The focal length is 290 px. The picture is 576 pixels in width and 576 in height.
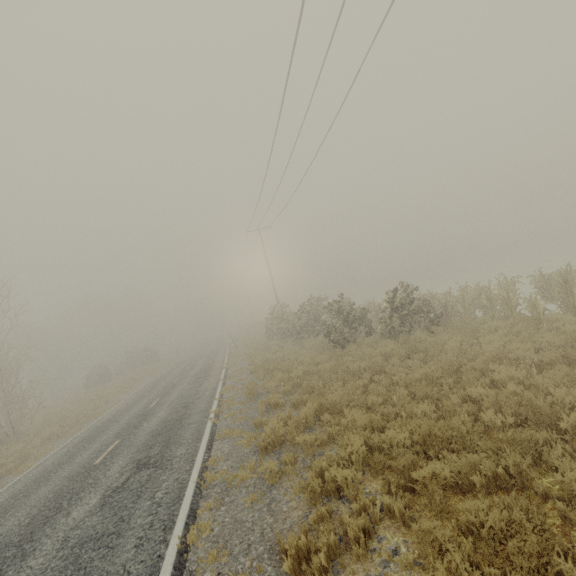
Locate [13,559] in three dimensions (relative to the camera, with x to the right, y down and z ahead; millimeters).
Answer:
(-5256, 5204, 5523)

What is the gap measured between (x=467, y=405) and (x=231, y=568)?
5550 millimetres

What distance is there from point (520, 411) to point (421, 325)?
952 centimetres

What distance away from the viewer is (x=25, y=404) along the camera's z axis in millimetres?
17891

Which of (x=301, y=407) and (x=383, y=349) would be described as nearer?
(x=301, y=407)

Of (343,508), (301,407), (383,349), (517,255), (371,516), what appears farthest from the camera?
(517,255)

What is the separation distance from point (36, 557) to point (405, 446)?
726cm

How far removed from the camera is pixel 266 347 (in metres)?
22.0

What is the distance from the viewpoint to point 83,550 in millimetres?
5227

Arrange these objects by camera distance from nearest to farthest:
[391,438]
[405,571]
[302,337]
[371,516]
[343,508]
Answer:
1. [405,571]
2. [371,516]
3. [343,508]
4. [391,438]
5. [302,337]

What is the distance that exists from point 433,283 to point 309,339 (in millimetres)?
31961

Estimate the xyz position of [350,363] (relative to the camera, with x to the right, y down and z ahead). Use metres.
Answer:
(2.49, 2.99, 11.45)

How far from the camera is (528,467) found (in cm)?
456

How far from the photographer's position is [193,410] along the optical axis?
1219cm

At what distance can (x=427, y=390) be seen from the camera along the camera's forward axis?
7.38 m

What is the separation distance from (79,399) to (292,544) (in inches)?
1284

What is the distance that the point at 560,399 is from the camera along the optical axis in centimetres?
527

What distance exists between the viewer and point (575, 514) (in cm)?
323

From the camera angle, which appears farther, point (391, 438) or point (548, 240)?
point (548, 240)

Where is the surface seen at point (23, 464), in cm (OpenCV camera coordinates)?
(-1094, 733, 1193)

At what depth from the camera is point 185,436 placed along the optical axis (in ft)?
31.1

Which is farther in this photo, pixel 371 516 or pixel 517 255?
pixel 517 255
